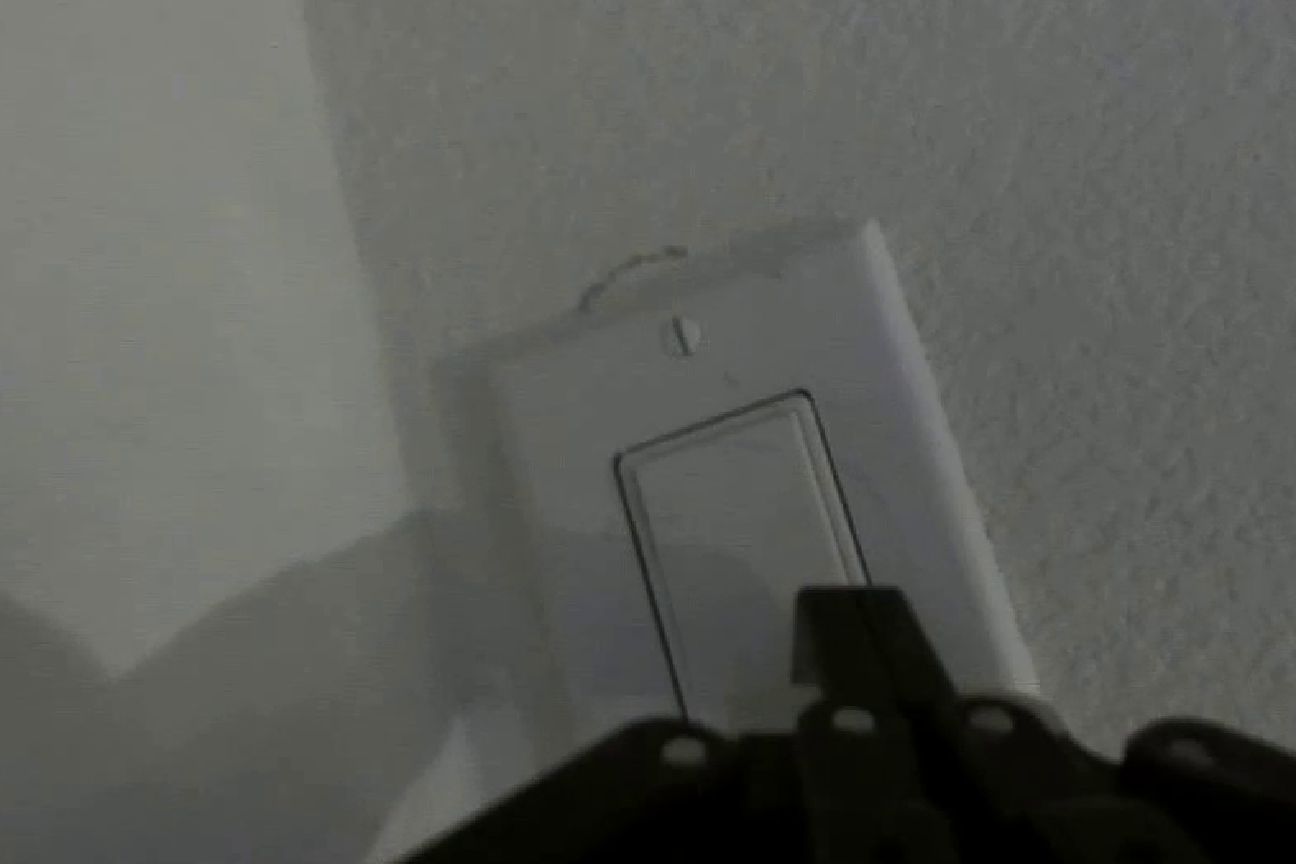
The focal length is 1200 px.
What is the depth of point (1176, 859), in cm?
9.7
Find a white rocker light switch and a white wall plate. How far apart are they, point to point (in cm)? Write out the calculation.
White rocker light switch: at (728, 508), depth ≈ 19.3 cm
White wall plate: at (907, 452), depth ≈ 18.7 cm
Difference in the image plane ≈ 2.8 cm
Depth difference = 19.3 − 18.7 = 0.6 cm
Straight-line distance = √(difference in the image plane² + depth difference²) = √(2.8² + 0.6²) = 2.9 cm
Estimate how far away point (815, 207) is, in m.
0.198
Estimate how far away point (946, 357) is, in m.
0.190
